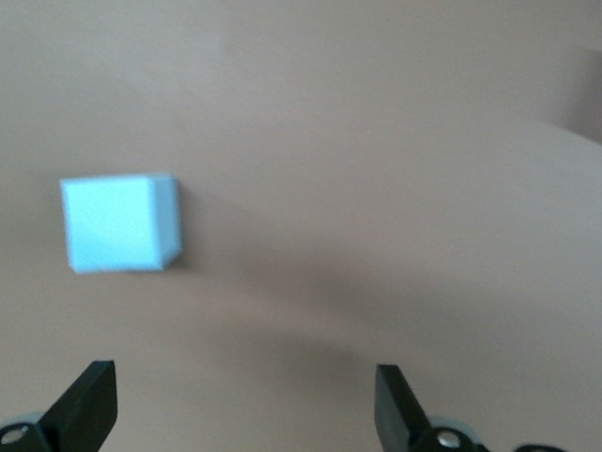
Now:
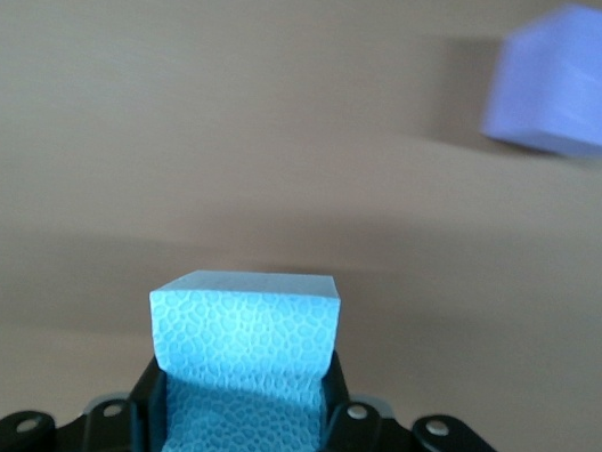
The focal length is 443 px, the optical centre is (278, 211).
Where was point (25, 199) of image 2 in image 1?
[242, 117]
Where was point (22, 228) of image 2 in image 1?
[234, 140]
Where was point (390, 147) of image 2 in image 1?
[533, 128]
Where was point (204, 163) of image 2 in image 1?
[388, 114]
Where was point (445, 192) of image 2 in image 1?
[568, 171]
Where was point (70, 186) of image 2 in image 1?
[279, 113]
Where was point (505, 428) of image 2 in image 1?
[578, 371]
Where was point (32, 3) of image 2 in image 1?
out of view
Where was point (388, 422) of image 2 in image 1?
on the gripper
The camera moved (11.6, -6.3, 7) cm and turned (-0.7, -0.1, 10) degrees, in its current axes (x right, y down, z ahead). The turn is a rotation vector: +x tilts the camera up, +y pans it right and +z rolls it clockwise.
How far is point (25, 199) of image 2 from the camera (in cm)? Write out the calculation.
In image 1: (242, 117)
Lens distortion: small
Without the rotation = (242, 117) rotated by (0.7, 0.1, -10) degrees = (226, 119)
Parallax in x = 226 - 25 = 201 px
Pixels from centre = 226 - 278 = -52 px
Depth = (focal length × move right - pixels from centre × move ahead) / parallax = (443 × 11.6 - (-52) × 7) / 201 = (5138.8 - (-364)) / 201 = 5502.8 / 201 = 27.4 cm
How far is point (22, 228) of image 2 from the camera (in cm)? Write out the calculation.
In image 1: (234, 140)
Lens distortion: small
Without the rotation = (234, 140) rotated by (0.7, 0.1, -10) degrees = (223, 143)
Parallax in x = 223 - 22 = 201 px
Pixels from centre = 223 - 278 = -55 px
Depth = (focal length × move right - pixels from centre × move ahead) / parallax = (443 × 11.6 - (-55) × 7) / 201 = (5138.8 - (-385)) / 201 = 5523.8 / 201 = 27.5 cm
